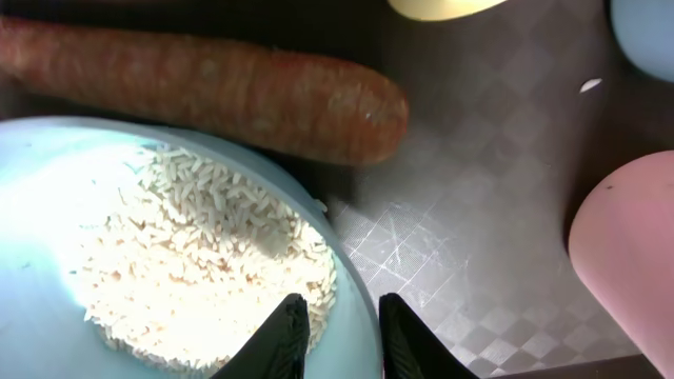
Lining up the fingers on the rice near column 200, row 251 means moving them 1.8 inches left and 0.1 inches up.
For the fingers to line up with the bowl near column 57, row 148, the hand should shift 3.2 inches left.
Along the tool axis, the bowl near column 57, row 148 sits beyond the tool tip by 0.9 inches.
